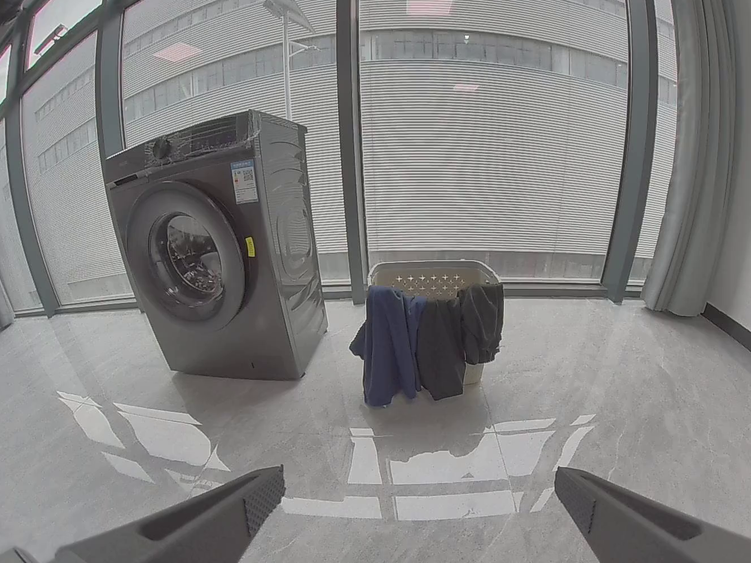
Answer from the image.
Operator: Which side should I shove the grey washing machine seen at (210, 204) from, right or left, so it slides out of the frame across the closer side edge?
(A) left
(B) right
Robot: (B)
Operator: With columns numbered from the right edge, is the column shift that would bring the grey washing machine seen at (210, 204) to the centre negative or positive?
(A) negative
(B) positive
Robot: (A)
